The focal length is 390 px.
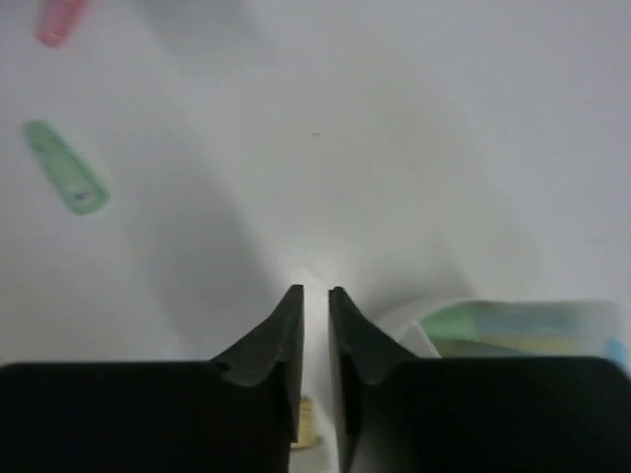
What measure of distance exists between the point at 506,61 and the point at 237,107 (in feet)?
0.849

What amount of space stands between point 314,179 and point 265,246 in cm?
7.0

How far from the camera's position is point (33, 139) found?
0.306 m

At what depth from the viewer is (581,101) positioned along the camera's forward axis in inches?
14.68

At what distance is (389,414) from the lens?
1.81 inches

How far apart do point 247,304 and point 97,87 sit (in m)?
0.219

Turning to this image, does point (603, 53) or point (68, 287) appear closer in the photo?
point (68, 287)

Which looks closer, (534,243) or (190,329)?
(190,329)

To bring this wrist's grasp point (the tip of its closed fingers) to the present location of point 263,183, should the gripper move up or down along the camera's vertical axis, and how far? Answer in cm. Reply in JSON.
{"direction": "up", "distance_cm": 6.9}

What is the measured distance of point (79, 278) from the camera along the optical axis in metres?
0.296

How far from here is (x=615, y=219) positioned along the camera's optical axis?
1.182 ft

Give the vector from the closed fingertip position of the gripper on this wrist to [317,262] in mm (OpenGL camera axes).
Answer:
(-1, 4, -171)

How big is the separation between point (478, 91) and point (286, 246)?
23.2 centimetres

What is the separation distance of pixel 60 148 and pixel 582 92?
1.554ft

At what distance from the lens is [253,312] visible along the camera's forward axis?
1.013 ft

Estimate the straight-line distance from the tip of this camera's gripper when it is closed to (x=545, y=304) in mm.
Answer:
143

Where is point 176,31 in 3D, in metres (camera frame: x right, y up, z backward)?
(-0.126, 0.182, -0.332)

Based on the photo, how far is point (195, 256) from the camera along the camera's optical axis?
30.9 centimetres

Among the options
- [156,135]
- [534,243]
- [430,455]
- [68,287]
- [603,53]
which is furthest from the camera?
[603,53]

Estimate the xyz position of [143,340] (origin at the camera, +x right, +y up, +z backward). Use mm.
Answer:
(-138, -76, -296)

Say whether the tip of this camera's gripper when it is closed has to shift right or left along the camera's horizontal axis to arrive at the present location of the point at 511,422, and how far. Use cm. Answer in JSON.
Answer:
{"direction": "right", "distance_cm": 1.8}

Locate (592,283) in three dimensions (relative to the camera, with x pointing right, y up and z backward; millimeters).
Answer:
(245, -38, -349)

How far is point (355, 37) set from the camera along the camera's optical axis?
0.352m

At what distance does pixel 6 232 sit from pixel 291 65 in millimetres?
265

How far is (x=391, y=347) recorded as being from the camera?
0.089 meters

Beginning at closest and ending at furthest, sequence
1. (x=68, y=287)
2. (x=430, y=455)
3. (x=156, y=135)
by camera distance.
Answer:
(x=430, y=455)
(x=68, y=287)
(x=156, y=135)

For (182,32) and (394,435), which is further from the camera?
(182,32)
